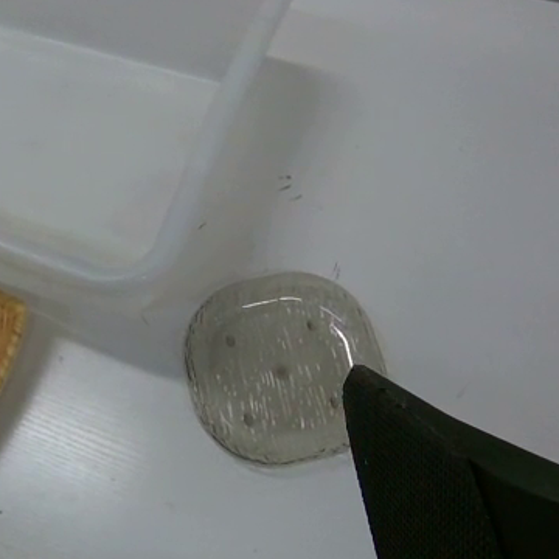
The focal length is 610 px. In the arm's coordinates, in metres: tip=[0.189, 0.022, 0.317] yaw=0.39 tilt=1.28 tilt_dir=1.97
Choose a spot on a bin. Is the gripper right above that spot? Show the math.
Bin: at (170, 218)
Where the gripper would land: (198, 497)
Error right in the picture ≈ -0.013 m
Error up in the picture ≈ 0.157 m
Picture right, in the arm's axes = (cos(yaw), sin(yaw)) = (cos(0.39), sin(0.39)) = (0.925, 0.380)
Picture up, in the arm's axes = (-sin(yaw), cos(yaw)) = (-0.380, 0.925)
Move = error right × picture right + error up × picture up = -0.013 × (0.925, 0.380) + 0.157 × (-0.380, 0.925) = (-0.072, 0.140) m
Target = tip + move = (0.189, 0.022) + (-0.072, 0.140) = (0.117, 0.162) m
Length of the move = √((-0.072)² + 0.140²) = 0.157 m
Lined up (within 0.02 m)? 0.157 ≥ 0.02, so no
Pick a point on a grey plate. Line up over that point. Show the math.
Grey plate: at (281, 368)
Where the gripper would land: (198, 497)
Error right in the picture ≈ 0.064 m
Error up in the picture ≈ 0.094 m
Picture right, in the arm's axes = (cos(yaw), sin(yaw)) = (cos(0.39), sin(0.39)) = (0.925, 0.380)
Picture up, in the arm's axes = (-sin(yaw), cos(yaw)) = (-0.380, 0.925)
Move = error right × picture right + error up × picture up = 0.064 × (0.925, 0.380) + 0.094 × (-0.380, 0.925) = (0.023, 0.111) m
Target = tip + move = (0.189, 0.022) + (0.023, 0.111) = (0.212, 0.133) m
Length of the move = √(0.023² + 0.111²) = 0.113 m
Already lined up (within 0.02 m)? 0.113 ≥ 0.02, so no
